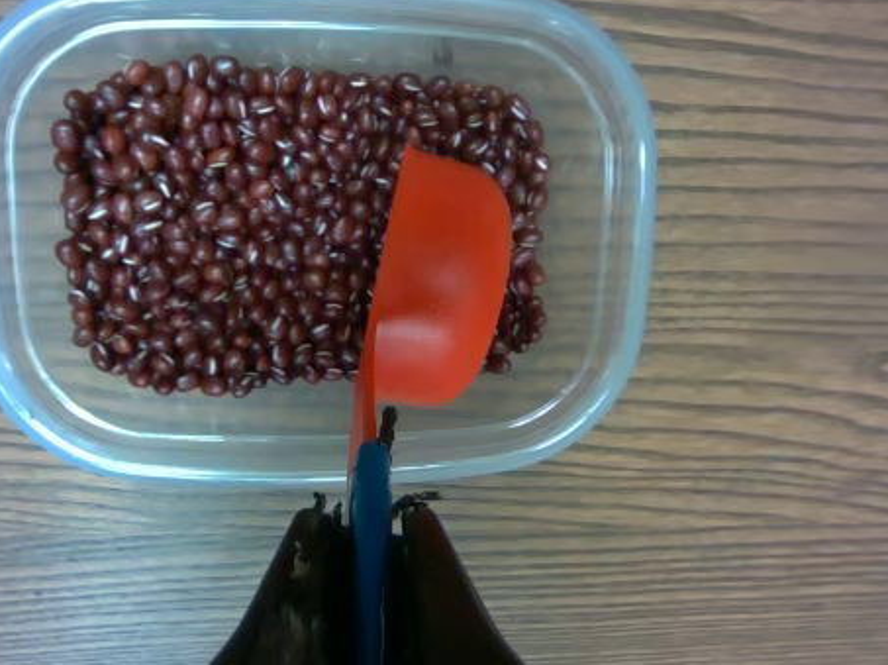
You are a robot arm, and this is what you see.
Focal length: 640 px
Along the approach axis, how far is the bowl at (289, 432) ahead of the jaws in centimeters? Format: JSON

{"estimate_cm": 11.8}

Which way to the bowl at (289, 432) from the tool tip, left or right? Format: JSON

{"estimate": "left"}

